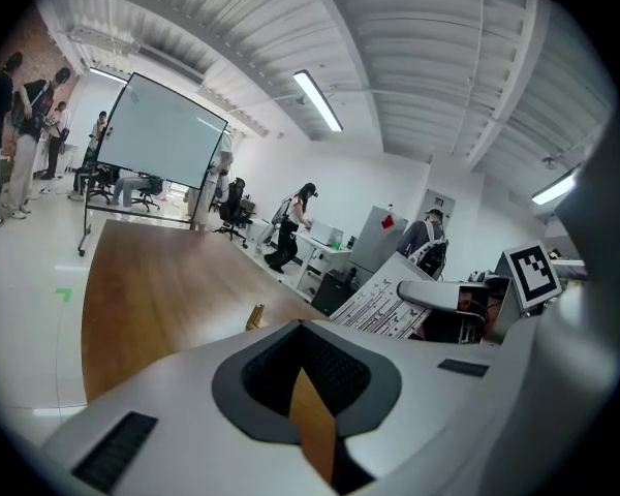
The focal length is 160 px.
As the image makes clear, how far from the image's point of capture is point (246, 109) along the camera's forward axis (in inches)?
115.57

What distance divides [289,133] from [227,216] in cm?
301.8

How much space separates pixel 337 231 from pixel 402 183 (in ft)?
5.49

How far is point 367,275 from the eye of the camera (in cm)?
210.2

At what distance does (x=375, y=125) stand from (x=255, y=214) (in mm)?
3453

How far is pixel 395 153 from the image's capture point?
2.51 m

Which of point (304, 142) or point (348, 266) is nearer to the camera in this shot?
point (348, 266)

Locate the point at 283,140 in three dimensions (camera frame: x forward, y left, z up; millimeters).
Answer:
(3787, 719, 3044)

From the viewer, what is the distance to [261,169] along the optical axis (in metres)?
4.07

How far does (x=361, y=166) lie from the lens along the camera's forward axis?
281.1 centimetres

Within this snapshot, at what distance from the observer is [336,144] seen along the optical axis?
307.0 cm

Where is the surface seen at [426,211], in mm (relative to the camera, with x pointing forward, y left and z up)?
(2074, -1799, 542)

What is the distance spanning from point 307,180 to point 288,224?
154.0cm

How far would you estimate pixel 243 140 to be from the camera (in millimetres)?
4630

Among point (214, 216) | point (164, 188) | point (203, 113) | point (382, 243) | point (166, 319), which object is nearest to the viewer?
point (166, 319)

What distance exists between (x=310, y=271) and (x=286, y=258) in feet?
2.56

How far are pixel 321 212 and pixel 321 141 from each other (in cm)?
180.7

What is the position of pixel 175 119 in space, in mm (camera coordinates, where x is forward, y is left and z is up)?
(963, 1375, 1311)

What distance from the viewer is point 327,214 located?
311.7 cm

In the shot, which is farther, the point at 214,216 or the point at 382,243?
the point at 214,216

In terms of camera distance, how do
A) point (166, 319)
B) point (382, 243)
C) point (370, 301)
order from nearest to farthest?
point (370, 301) < point (166, 319) < point (382, 243)

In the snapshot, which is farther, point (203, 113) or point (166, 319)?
point (203, 113)

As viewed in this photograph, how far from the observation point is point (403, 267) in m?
0.20
